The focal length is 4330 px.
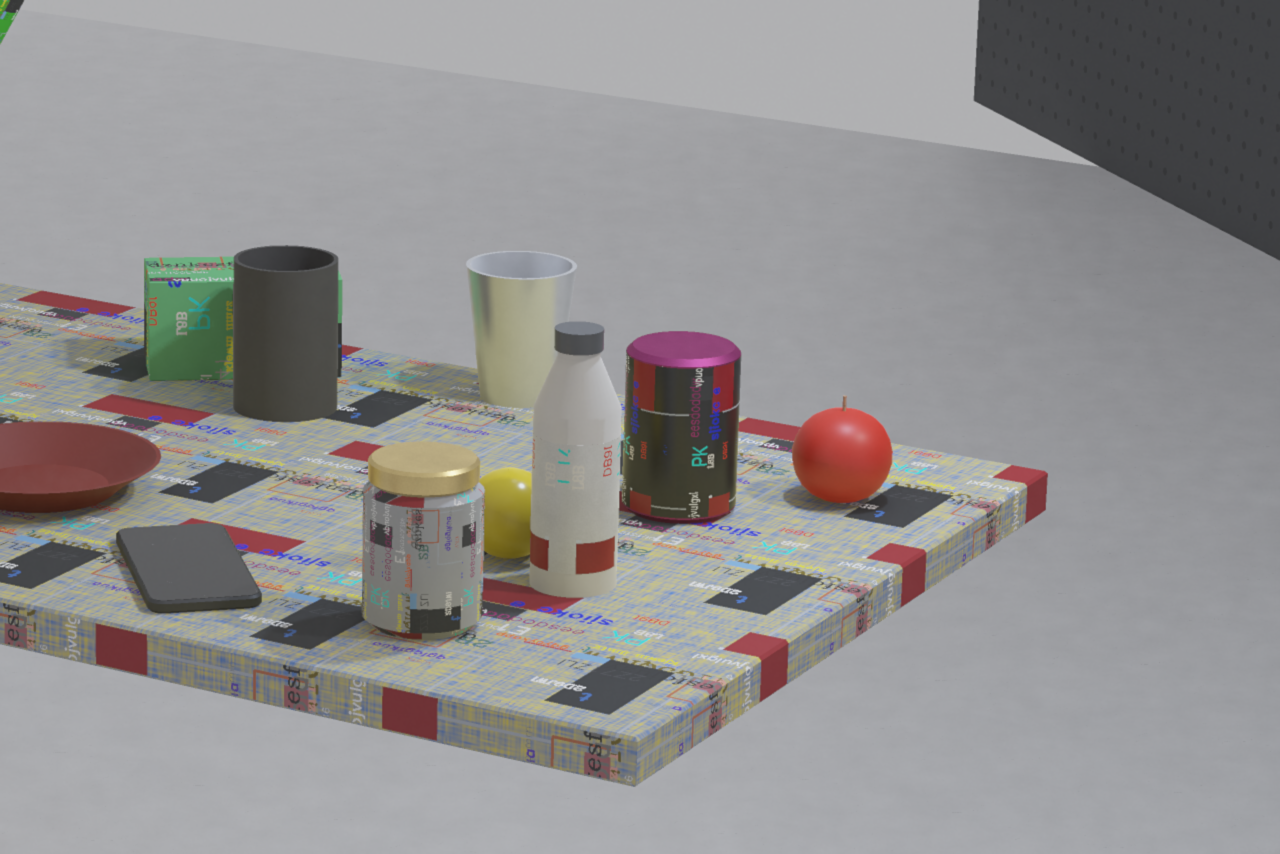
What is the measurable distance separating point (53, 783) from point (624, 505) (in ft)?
6.193

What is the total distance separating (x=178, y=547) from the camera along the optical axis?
2681 mm

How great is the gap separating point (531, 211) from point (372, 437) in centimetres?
403.5

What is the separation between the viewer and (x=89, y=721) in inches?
186.36

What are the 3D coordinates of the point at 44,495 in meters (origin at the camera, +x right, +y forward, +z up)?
(-0.376, 2.733, -0.043)

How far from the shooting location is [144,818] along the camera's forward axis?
447.3 cm

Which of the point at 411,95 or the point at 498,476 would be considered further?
the point at 411,95

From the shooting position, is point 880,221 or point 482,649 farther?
point 880,221

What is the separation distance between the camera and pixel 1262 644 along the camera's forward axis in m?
5.084

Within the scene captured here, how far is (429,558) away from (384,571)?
0.030 metres

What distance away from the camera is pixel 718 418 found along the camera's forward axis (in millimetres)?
2764

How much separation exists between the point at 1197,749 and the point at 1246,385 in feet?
4.770

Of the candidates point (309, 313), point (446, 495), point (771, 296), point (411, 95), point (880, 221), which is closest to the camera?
point (446, 495)

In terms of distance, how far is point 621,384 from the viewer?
19.805 ft

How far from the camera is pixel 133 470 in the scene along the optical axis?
2812mm

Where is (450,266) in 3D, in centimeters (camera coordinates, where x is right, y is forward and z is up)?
(-29.0, 661.8, 24.5)

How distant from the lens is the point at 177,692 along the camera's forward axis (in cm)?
482.7

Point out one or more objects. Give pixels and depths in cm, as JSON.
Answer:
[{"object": "can", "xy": [681, 427], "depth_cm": 275.8}, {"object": "mug", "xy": [285, 333], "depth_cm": 294.9}]
